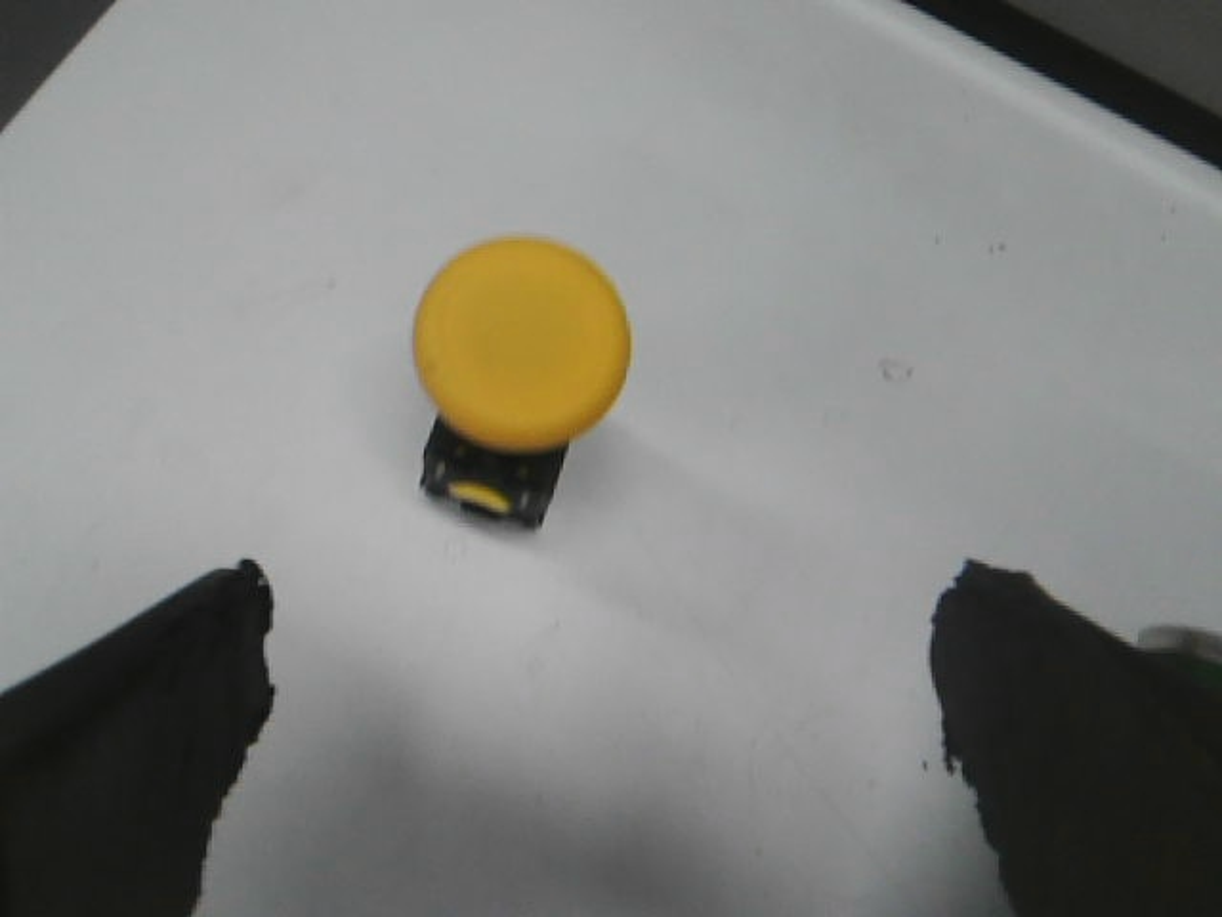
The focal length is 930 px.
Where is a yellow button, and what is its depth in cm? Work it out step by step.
Pixel: (524, 339)
Edge pixels: (415, 345), (629, 345)
Size in the image = 629 - 415 = 214 px
Real size ~ 3.7 cm
Distance = focal length * real size / size in the image = 930 * 3.7 / 214 = 16.1 cm
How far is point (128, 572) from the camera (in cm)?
21.0
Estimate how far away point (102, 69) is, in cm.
24.8
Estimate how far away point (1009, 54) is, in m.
0.301
